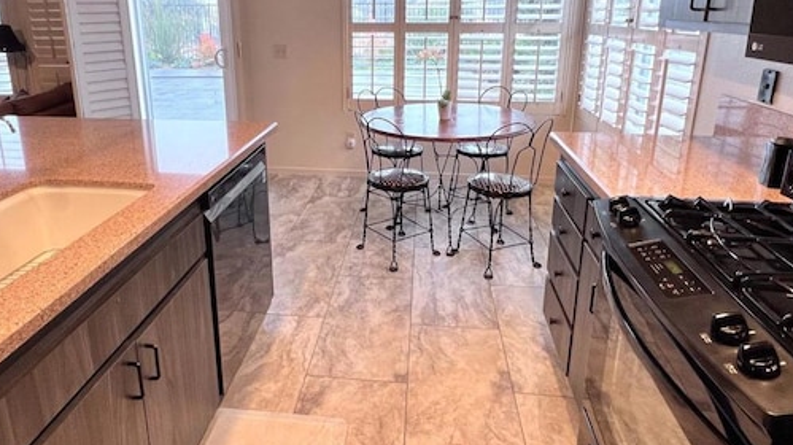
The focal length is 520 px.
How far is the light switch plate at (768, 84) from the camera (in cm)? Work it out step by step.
Edge pixels: (772, 69), (763, 103)
True span ≈ 13.1 cm
Apparent span = √((772 − 763)² + (103 − 69)²) = 35 px
Depth = focal length × true span / apparent span = 520 × 13.1 / 35 = 194.6 cm
